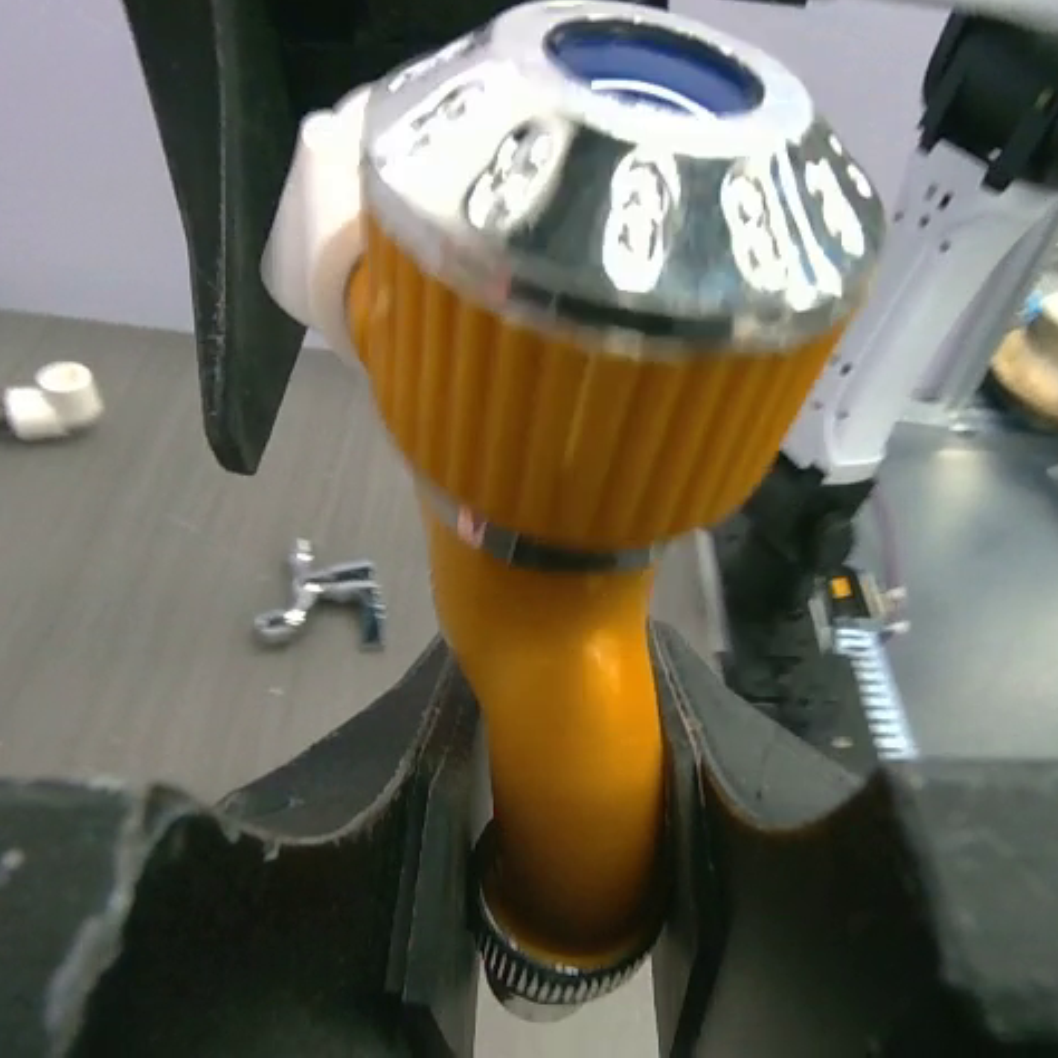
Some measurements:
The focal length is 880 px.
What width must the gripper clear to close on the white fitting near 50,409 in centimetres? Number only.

6.4

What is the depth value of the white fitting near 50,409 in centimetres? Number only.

63.9

